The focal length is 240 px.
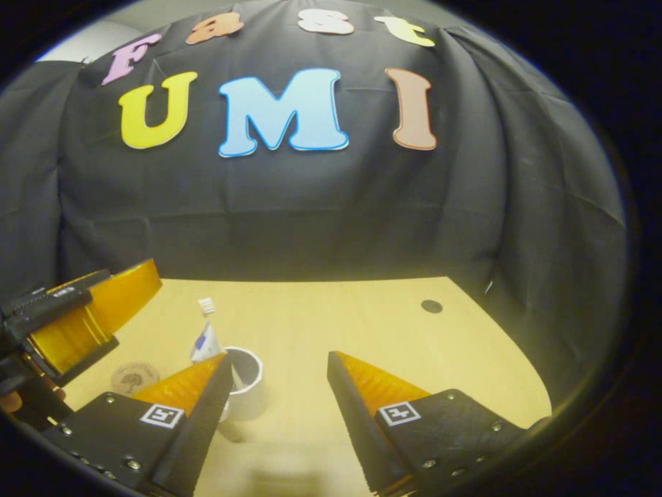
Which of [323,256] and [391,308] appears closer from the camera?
[391,308]

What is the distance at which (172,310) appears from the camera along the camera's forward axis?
37.4 cm

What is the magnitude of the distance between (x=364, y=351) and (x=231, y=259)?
453 millimetres

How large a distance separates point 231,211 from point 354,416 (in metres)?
0.587

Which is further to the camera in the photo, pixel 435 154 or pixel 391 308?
pixel 435 154

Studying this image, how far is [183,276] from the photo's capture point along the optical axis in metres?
0.600

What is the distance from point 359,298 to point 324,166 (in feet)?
1.186

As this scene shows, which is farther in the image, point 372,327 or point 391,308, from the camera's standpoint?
point 391,308

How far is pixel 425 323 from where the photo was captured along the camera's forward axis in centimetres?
39.6

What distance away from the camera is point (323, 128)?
1.662 feet

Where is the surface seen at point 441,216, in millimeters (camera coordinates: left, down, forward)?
(-330, -105, 621)

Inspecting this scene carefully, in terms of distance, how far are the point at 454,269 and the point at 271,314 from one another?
595mm

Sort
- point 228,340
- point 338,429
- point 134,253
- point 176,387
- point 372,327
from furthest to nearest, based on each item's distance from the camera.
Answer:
point 134,253 → point 372,327 → point 228,340 → point 338,429 → point 176,387

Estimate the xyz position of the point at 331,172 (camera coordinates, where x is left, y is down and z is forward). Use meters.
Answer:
(-0.008, -0.213, 0.550)

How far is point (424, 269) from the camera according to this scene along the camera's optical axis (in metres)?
0.676

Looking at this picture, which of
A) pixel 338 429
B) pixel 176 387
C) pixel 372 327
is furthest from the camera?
pixel 372 327

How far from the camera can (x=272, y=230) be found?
1.921 ft

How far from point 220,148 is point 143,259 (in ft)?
1.559

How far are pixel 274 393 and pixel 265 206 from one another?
0.479 meters

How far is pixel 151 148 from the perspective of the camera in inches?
18.37

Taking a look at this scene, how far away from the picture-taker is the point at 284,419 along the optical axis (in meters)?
0.199

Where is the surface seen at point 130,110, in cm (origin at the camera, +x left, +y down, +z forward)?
(60.5, -54.3, 39.7)

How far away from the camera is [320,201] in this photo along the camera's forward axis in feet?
1.880
